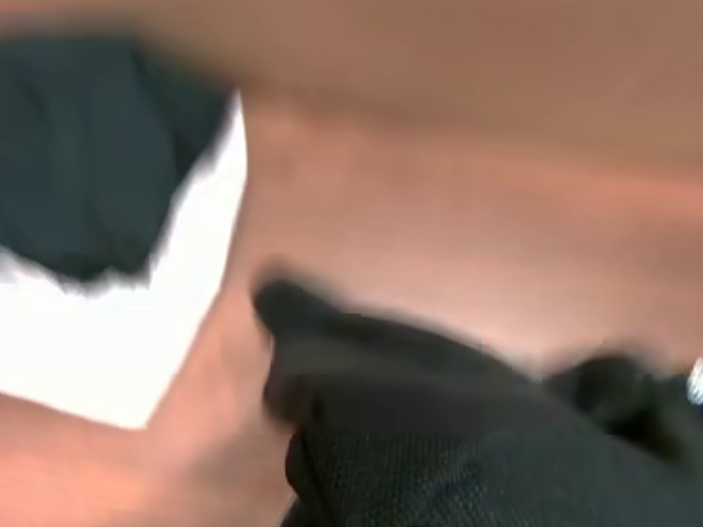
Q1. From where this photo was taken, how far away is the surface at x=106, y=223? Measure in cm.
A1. 41.5

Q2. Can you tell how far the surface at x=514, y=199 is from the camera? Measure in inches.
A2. 24.8

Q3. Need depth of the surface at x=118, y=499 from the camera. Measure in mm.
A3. 484

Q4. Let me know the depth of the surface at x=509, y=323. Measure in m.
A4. 0.572

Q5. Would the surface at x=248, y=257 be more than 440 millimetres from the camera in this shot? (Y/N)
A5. Y.

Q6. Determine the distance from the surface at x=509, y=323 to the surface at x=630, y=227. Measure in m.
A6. 0.175

